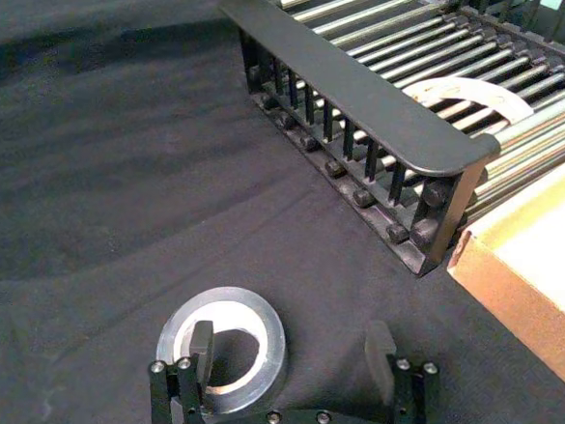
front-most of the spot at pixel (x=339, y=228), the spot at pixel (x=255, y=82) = spot at pixel (x=339, y=228)
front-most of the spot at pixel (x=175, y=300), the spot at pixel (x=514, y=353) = spot at pixel (x=514, y=353)
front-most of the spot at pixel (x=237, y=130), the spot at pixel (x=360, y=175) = spot at pixel (x=360, y=175)
